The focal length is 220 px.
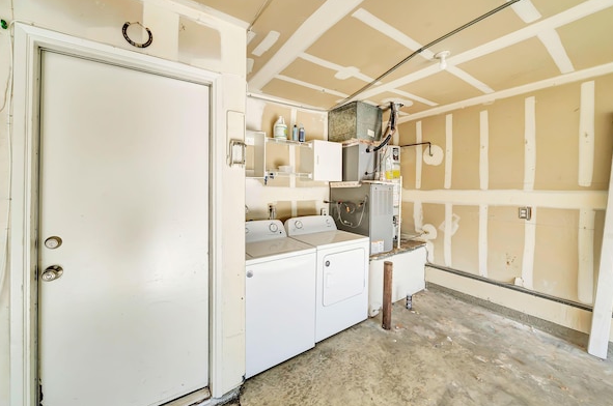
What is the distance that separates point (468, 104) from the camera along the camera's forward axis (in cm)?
278

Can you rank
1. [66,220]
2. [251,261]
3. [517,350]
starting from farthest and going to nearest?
1. [517,350]
2. [251,261]
3. [66,220]

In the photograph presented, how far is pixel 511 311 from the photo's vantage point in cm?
249

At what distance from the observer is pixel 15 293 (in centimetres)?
106

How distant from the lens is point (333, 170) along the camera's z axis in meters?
2.87

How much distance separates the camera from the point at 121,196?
1.30 metres

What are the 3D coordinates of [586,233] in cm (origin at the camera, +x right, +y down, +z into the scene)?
(273, 30, 205)

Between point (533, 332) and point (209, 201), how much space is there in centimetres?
344

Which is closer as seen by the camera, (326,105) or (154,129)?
(154,129)

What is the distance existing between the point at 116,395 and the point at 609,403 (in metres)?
3.27

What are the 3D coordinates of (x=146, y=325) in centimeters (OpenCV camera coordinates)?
(-98, 76, 139)

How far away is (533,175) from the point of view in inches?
92.6

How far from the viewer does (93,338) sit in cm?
126

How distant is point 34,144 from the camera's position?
3.58 ft

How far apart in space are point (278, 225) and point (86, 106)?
5.56 ft

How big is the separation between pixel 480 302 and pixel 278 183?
3.00 meters

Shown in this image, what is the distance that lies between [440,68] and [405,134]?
1.67 metres

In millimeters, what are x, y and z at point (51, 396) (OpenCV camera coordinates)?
(-1340, 1017, 1202)

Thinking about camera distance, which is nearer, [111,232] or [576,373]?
[111,232]

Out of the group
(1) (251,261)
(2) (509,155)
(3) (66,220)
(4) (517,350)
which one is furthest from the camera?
(2) (509,155)

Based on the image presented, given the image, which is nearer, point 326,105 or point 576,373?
point 576,373

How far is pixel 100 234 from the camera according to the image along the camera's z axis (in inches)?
49.7

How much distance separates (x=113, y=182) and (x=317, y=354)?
2047 millimetres
